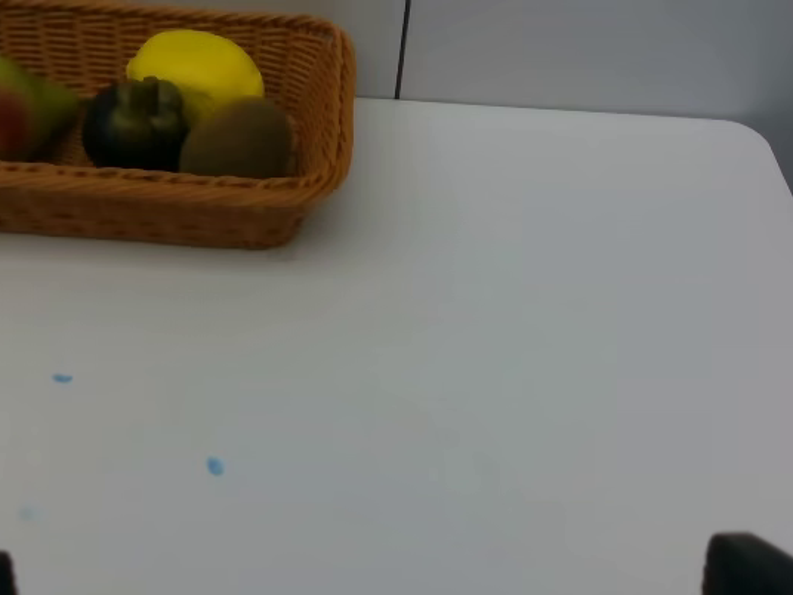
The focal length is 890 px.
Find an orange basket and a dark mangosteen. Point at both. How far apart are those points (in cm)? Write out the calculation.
Orange basket: at (95, 207), depth ≈ 54.5 cm
Dark mangosteen: at (139, 123), depth ≈ 55.7 cm
Gap across the image ≈ 6.0 cm
Depth gap = 55.7 - 54.5 = 1.2 cm
Total distance = √(gap across the image² + depth gap²) = √(6.0² + 1.2²) = 6.1 cm
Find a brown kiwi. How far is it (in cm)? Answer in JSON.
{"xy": [235, 139], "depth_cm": 55.5}
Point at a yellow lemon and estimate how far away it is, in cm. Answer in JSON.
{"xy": [198, 67], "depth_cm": 59.5}
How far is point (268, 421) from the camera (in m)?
0.494
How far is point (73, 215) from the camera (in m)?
0.556
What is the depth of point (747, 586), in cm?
10.6
